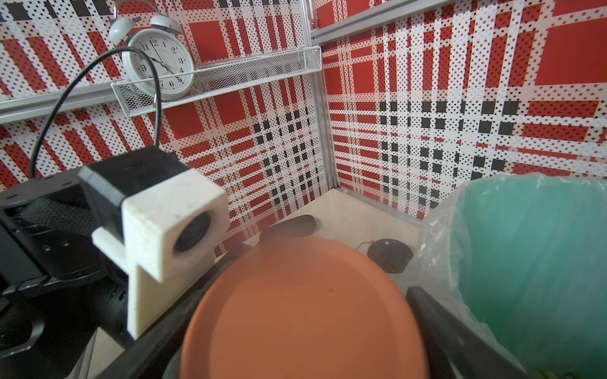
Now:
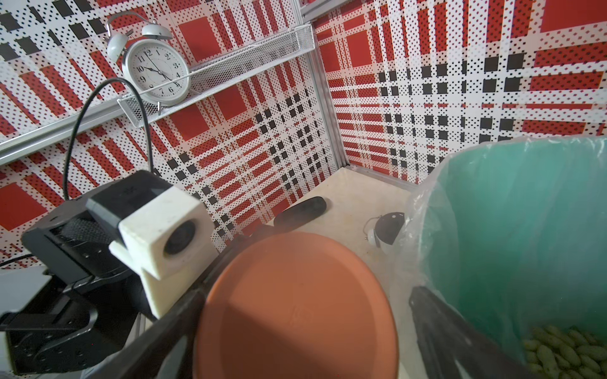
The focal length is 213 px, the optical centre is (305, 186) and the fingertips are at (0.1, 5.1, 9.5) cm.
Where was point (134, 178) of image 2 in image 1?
[143, 153]
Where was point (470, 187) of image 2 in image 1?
[479, 218]
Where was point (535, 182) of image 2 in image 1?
[542, 219]
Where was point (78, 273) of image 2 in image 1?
[29, 271]
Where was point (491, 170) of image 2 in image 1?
[502, 203]
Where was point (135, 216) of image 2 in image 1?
[144, 195]
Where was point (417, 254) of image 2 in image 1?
[448, 280]
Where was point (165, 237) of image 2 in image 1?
[181, 227]
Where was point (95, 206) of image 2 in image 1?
[92, 176]
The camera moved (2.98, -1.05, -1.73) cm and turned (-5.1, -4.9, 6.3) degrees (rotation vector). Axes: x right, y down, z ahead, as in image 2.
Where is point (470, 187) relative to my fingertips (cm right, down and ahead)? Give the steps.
In image 1: (479, 218)
Lens distortion: small
With the camera's turn undone = (479, 218) rotated by (5.1, 4.9, -6.3) degrees = (512, 179)
Disparity in x = 512 − 470 = 42 px
Pixels from centre = 512 − 305 = 207 px
Depth = (focal length × move right − pixels from centre × move ahead) / disparity = (213 × 2.98 − 207 × (-1.73)) / 42 = (634.74 − (-358.11)) / 42 = 992.85 / 42 = 23.6 cm
Right of the camera = (x − centre x) × depth / focal length = (470 − 305) × 23.6 / 213 = 18.3 cm
Down from the camera = (y − centre y) × depth / focal length = (187 − 186) × 23.6 / 213 = 0.1 cm
Offset = (right, down, depth) − fingertips = (18.3, 0.1, 23.6) − (0.1, 5.1, 9.5) = (18.2, -5.0, 14.1) cm
Between the fingers? no
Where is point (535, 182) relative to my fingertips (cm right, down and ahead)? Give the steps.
In image 1: (542, 219)
Lens distortion: small
With the camera's turn undone = (542, 219) rotated by (5.1, 4.9, -6.3) degrees = (587, 172)
Disparity in x = 587 − 535 = 52 px
Pixels from centre = 587 − 305 = 282 px
Depth = (focal length × move right − pixels from centre × move ahead) / disparity = (213 × 2.98 − 282 × (-1.73)) / 52 = (634.74 − (-487.86)) / 52 = 1122.6 / 52 = 21.6 cm
Right of the camera = (x − centre x) × depth / focal length = (535 − 305) × 21.6 / 213 = 23.3 cm
Down from the camera = (y − centre y) × depth / focal length = (182 − 186) × 21.6 / 213 = -0.4 cm
Offset = (right, down, depth) − fingertips = (23.3, -0.4, 21.6) − (0.1, 5.1, 9.5) = (23.2, -5.5, 12.1) cm
Between the fingers? no
